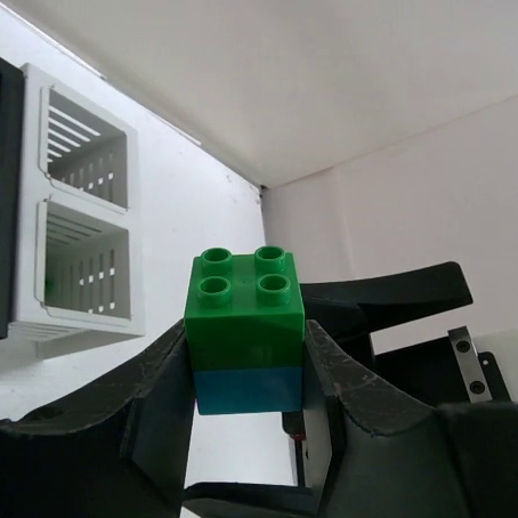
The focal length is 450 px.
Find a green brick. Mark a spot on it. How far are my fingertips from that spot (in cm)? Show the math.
Where the fingertips would meet: pixel (247, 328), depth ≈ 14.9 cm
Green brick: pixel (244, 310), depth ≈ 11.5 cm
Ahead = object depth − fingertip depth = 11.5 − 14.9 = -3.4 cm
Right of the fingertips ≈ 0.1 cm
Down from the fingertips ≈ -0.8 cm
Distance = √(ahead² + right² + down²) = √((-3.4)² + 0.1² + (-0.8)²) = 3.5 cm
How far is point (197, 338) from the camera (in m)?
0.12
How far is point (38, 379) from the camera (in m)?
0.40
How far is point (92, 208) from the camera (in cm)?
33.3
